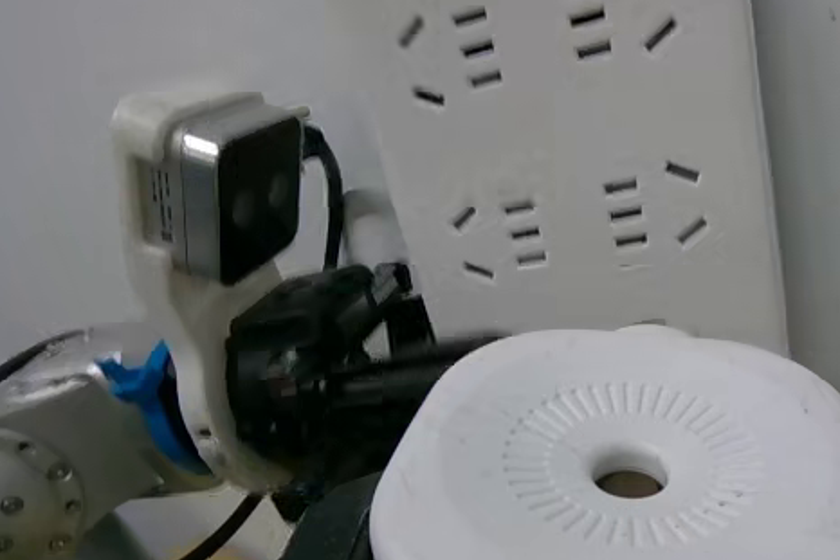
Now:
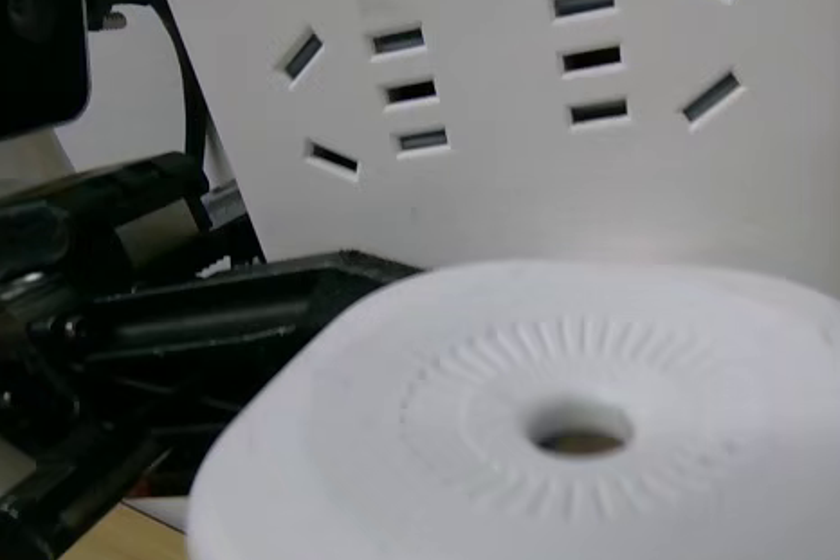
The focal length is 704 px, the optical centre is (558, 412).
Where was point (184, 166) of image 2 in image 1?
[364, 274]
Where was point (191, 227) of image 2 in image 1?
[368, 309]
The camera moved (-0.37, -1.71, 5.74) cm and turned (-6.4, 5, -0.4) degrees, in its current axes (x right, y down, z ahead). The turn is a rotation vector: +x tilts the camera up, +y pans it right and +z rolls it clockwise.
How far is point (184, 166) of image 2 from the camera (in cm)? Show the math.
In image 1: (364, 274)
Lens distortion: small
Corrected for the turn = (364, 274) rotated by (6.4, -5, 0.4) degrees = (290, 183)
Shift in x = 290 − 184 = 106 px
Pixels from centre = 290 − 558 = -268 px
Depth = (focal length × move right − pixels from centre × move ahead) / shift = (704 × (-0.37) − (-268) × 5.74) / 106 = (-260.48 − (-1538.32)) / 106 = 1277.84 / 106 = 12.1 cm
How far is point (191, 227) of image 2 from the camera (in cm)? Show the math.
In image 1: (368, 309)
Lens distortion: small
Corrected for the turn = (368, 309) rotated by (6.4, -5, 0.4) degrees = (296, 221)
Shift in x = 296 − 191 = 105 px
Pixels from centre = 296 − 558 = -262 px
Depth = (focal length × move right − pixels from centre × move ahead) / shift = (704 × (-0.37) − (-262) × 5.74) / 105 = (-260.48 − (-1503.88)) / 105 = 1243.4 / 105 = 11.8 cm
